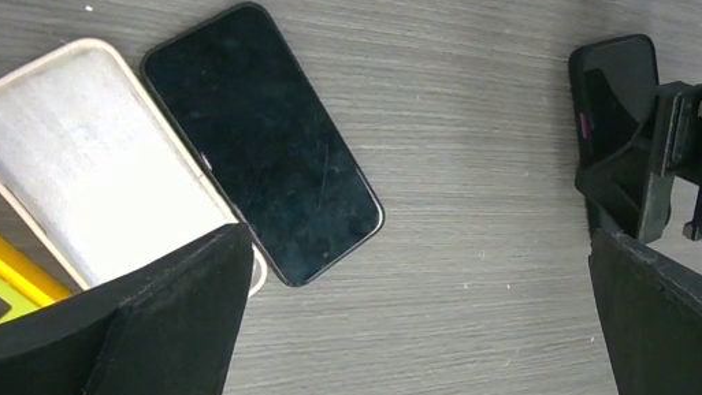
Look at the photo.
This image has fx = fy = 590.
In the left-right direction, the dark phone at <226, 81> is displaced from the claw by 10.1 cm left.
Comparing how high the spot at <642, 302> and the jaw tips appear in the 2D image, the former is lower.
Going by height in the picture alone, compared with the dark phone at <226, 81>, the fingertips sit lower.
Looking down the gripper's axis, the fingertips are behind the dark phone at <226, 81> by 14.7 cm.
